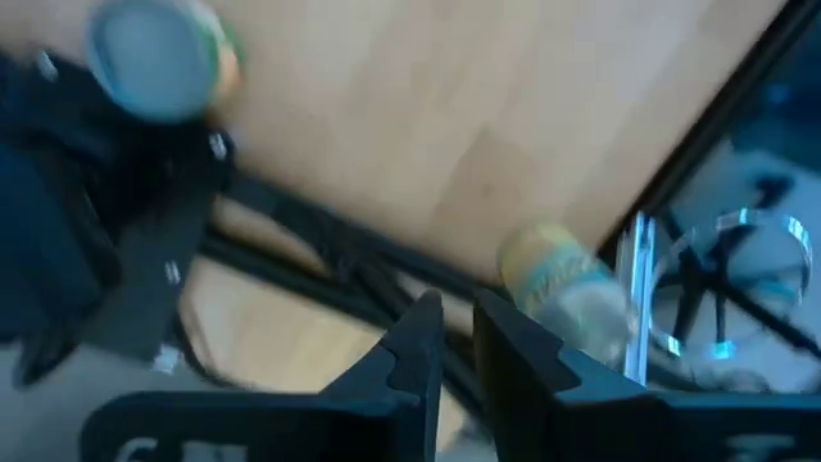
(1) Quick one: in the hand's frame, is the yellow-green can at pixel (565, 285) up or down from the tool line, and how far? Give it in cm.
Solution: 6.0 centimetres down
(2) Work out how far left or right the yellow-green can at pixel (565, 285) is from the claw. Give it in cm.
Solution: 8.2 centimetres to the right
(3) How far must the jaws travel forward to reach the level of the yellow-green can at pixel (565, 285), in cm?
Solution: about 13.2 centimetres
